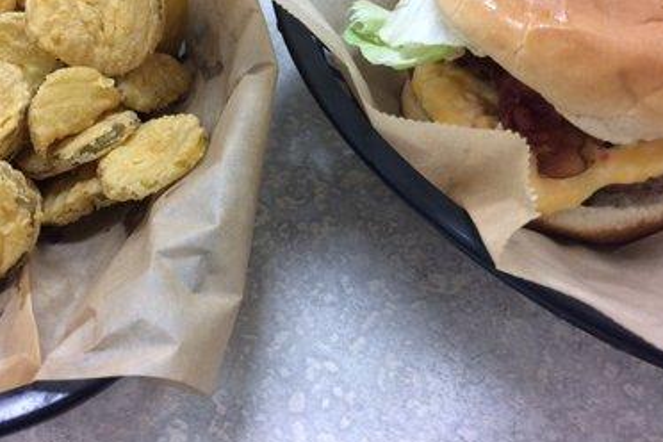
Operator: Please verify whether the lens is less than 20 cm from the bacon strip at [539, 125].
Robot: Nope.
